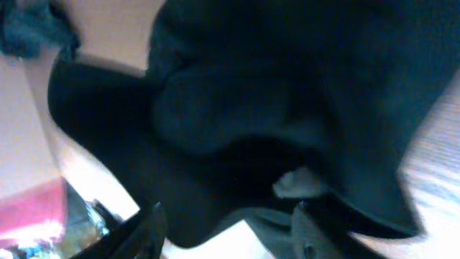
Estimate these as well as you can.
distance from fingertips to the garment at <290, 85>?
0.095 m
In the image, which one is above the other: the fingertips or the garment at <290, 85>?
the garment at <290, 85>
